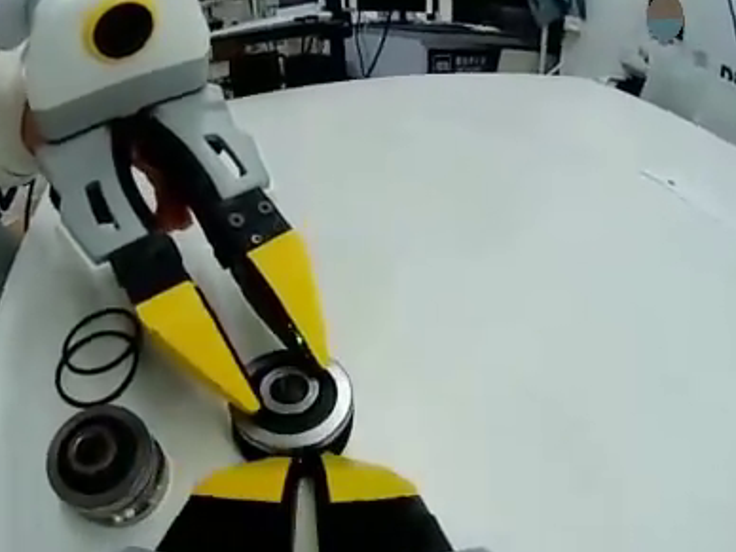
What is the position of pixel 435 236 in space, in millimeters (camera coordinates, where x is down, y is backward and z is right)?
(-24, -240, 41)

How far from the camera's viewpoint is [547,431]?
0.137 m

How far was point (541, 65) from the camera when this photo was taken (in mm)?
2109

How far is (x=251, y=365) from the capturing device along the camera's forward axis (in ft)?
0.445

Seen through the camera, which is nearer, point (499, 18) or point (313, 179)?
point (313, 179)

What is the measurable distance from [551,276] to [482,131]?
255 mm

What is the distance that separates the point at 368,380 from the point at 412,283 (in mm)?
65

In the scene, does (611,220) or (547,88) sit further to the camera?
(547,88)

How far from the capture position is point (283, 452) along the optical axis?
0.115 metres

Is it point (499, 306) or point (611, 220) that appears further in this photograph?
point (611, 220)

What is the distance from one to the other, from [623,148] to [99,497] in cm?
56.5

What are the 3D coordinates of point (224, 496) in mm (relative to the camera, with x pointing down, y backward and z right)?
(50, -77, -30)

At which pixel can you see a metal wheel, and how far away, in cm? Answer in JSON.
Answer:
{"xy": [294, 397], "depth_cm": 12.5}

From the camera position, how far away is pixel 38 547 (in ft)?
0.264

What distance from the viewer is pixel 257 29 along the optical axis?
60.7 cm

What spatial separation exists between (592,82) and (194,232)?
41.23 inches

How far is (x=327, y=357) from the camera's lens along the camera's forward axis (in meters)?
0.134

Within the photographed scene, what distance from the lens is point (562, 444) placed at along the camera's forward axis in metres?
0.132
